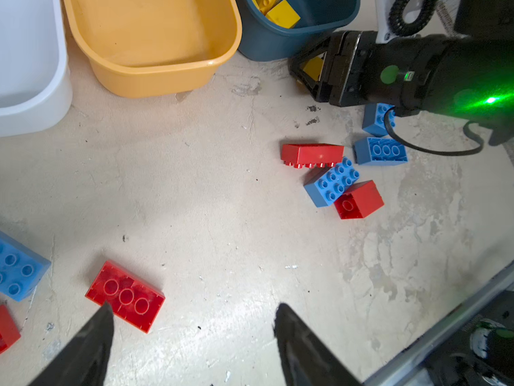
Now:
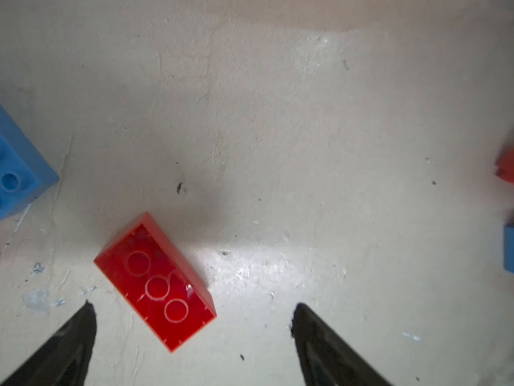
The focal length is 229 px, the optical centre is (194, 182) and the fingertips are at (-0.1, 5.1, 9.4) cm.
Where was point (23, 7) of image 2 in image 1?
[11, 180]
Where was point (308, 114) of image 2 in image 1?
[178, 173]
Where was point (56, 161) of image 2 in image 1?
[47, 253]
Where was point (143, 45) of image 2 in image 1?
[81, 174]
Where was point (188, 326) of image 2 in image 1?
[151, 311]
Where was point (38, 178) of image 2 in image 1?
[41, 263]
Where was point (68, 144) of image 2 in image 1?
[52, 240]
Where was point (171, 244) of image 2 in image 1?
[129, 271]
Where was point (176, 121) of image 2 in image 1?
[110, 204]
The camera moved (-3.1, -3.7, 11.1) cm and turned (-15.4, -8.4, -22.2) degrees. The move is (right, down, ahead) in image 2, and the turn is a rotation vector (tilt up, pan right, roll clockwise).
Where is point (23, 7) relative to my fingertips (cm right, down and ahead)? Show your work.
Same point in image 1: (11, 180)
Lens distortion: small, but non-square pixels can throw off triangulation
Estimated depth ≈ 11.8 cm
Right of the camera ≈ -8.8 cm
Down from the camera ≈ -8.5 cm
From the fingertips = (right, down, depth) - fingertips = (-8.8, -8.5, 11.8) - (-0.1, 5.1, 9.4) = (-8.7, -13.6, 2.4) cm
Between the fingers? no
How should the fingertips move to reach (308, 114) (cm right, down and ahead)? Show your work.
Same point in image 1: (178, 173)
Lens distortion: small
Corrected for the turn = (178, 173) rotated by (15.4, 8.4, 22.2) degrees = (228, 111)
Parallax in x = 228 - 308 = -80 px
Pixels from centre = 228 - 194 = 34 px
Depth = (focal length · move right - pixels from centre · move ahead) / parallax = (229 · (-3.1) - 34 · 11.1) / (-80) = (-709.9 - 377.4) / (-80) = -1087.3 / (-80) = 13.6 cm
Right of the camera ≈ 6.8 cm
Down from the camera ≈ -3.8 cm
From the fingertips = (right, down, depth) - fingertips = (6.8, -3.8, 13.6) - (-0.1, 5.1, 9.4) = (6.9, -8.9, 4.2) cm
Between the fingers? no
